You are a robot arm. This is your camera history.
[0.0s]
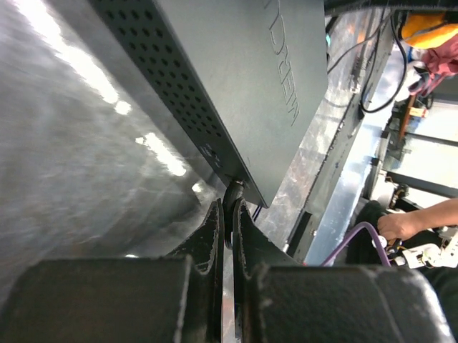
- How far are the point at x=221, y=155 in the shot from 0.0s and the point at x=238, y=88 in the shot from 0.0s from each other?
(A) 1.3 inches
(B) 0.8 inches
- A
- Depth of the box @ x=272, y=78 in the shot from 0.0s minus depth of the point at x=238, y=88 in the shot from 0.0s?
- 0.9 inches
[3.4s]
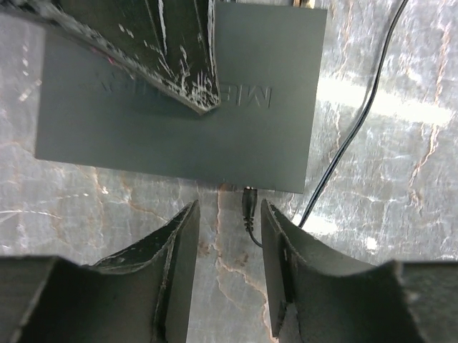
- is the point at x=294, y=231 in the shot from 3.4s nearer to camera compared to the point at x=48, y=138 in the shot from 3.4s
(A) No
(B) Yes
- B
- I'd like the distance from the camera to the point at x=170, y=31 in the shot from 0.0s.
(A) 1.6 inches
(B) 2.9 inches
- B
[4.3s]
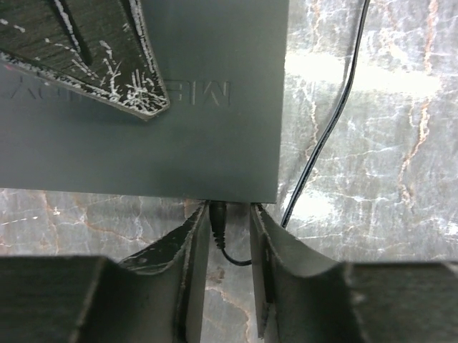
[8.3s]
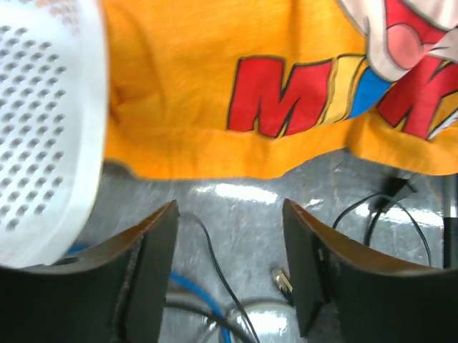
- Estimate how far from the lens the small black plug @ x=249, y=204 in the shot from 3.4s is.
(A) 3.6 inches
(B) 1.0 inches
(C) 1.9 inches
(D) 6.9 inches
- D
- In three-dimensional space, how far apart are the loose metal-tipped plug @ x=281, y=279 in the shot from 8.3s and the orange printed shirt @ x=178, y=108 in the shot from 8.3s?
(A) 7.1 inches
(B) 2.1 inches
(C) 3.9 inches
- A
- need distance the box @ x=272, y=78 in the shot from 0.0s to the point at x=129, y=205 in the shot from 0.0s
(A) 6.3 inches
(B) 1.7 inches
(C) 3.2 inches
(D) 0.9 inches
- C
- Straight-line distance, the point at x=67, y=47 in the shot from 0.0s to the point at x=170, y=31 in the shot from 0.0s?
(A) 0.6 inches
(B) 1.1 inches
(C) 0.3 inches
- B
